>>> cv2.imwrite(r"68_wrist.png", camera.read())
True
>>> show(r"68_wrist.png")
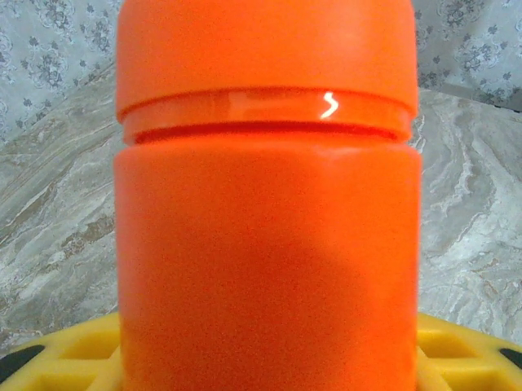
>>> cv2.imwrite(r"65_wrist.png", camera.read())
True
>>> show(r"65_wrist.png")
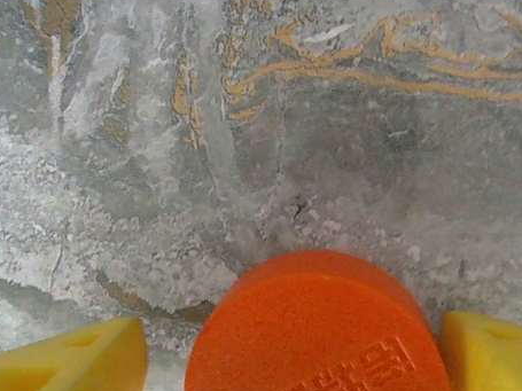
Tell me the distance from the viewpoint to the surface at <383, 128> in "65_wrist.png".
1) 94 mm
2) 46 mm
1
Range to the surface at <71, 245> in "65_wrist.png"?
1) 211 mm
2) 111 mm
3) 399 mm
2
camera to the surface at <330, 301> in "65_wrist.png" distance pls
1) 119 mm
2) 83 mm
2
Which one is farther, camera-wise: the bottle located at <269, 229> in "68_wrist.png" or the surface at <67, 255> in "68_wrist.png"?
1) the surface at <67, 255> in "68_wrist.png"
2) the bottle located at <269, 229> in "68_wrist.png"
1
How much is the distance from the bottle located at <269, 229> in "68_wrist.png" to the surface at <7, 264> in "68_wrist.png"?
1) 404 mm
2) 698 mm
1
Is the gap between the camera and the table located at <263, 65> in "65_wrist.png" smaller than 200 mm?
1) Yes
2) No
1
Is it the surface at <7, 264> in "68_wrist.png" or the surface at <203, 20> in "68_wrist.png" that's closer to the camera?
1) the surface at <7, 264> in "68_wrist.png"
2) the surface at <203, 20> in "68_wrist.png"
2
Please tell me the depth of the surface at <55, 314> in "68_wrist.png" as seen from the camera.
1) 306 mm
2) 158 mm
1
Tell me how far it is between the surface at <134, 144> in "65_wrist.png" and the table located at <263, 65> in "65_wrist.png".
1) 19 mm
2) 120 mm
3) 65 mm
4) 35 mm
4
